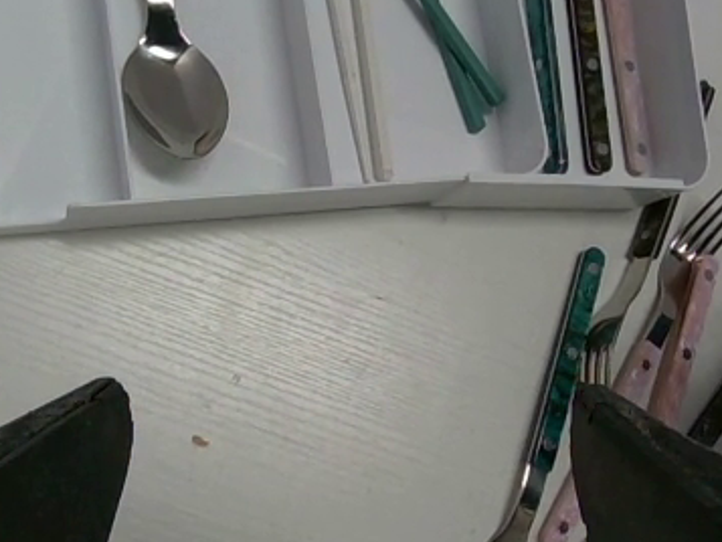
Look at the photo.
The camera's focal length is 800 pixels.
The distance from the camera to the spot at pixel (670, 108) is 40.6 centimetres.
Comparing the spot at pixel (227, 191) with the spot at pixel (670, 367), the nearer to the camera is the spot at pixel (227, 191).
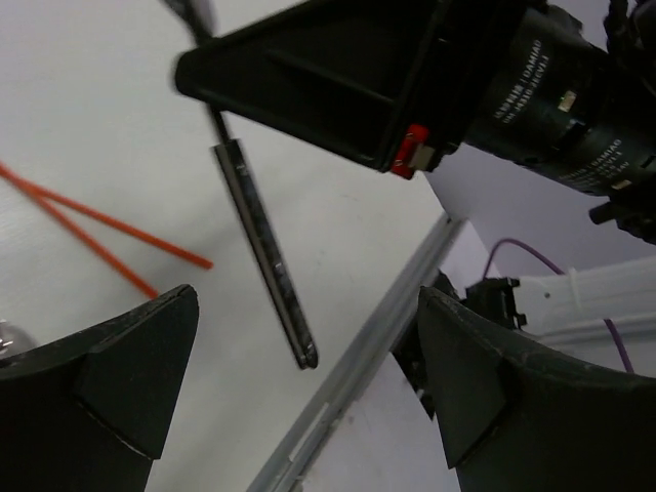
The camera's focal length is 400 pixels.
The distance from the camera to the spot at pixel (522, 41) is 14.4 centimetres.
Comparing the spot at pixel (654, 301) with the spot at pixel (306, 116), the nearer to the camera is the spot at pixel (306, 116).
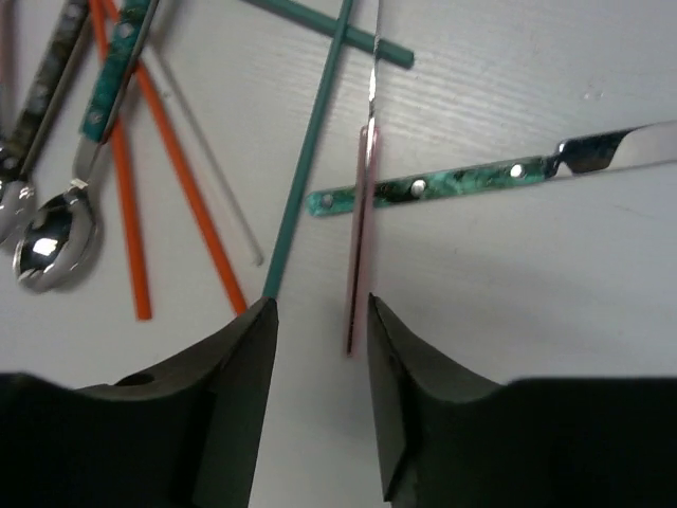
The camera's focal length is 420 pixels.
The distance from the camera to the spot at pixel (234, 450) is 9.0 centimetres.
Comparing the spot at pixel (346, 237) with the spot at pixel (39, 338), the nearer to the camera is the spot at pixel (346, 237).
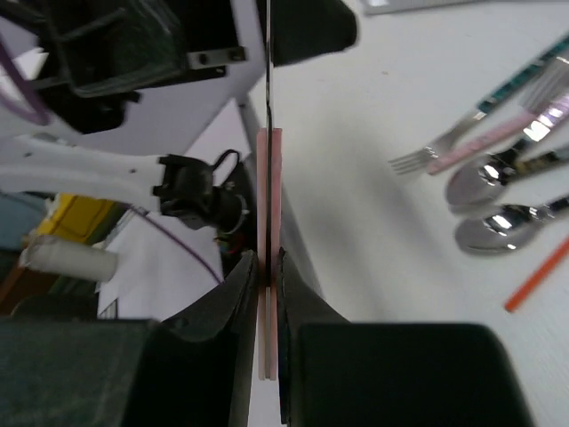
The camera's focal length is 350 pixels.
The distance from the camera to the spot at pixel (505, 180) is 30.0 centimetres.
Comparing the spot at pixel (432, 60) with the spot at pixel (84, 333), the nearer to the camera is the spot at pixel (84, 333).
